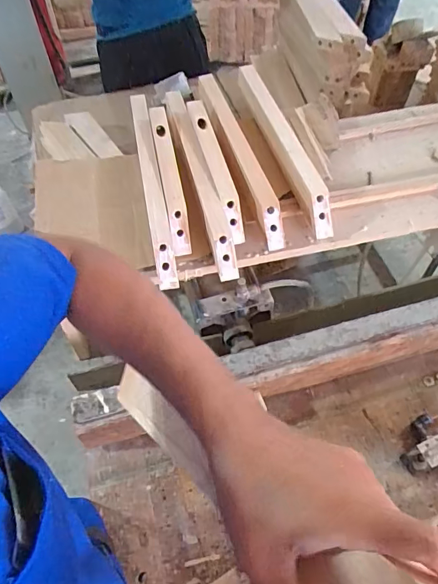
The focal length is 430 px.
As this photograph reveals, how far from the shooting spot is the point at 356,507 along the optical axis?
0.799 ft

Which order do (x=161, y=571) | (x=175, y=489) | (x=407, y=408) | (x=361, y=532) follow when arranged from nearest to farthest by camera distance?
(x=361, y=532) → (x=161, y=571) → (x=175, y=489) → (x=407, y=408)

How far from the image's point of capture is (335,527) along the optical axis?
0.24m

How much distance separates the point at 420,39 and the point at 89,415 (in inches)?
50.14

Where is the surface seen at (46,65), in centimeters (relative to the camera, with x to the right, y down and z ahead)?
(-69.2, -90.8, 173.0)

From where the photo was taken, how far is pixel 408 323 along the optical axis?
0.72 meters

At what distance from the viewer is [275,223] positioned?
67.9 cm

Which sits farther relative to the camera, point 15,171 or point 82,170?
point 15,171

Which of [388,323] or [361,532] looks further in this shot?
[388,323]

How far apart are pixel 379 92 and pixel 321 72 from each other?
0.19 metres

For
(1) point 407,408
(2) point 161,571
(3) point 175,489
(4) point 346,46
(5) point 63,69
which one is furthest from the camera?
(5) point 63,69

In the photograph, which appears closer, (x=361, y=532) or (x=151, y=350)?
(x=361, y=532)

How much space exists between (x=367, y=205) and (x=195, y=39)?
1.16m

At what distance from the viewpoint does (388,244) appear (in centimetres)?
190.3

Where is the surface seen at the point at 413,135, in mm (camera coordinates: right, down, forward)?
(381, -306, 867)

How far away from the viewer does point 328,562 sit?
0.26 m

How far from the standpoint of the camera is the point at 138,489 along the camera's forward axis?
26.08 inches

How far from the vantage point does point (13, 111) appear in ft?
7.95

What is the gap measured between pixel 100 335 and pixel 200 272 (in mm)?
341

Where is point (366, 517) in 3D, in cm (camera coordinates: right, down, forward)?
(8.0, 12.3, 23.9)

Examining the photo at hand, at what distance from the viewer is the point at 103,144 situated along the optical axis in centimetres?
116.1

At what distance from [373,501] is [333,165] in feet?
2.22

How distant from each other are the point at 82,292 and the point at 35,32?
1.73m
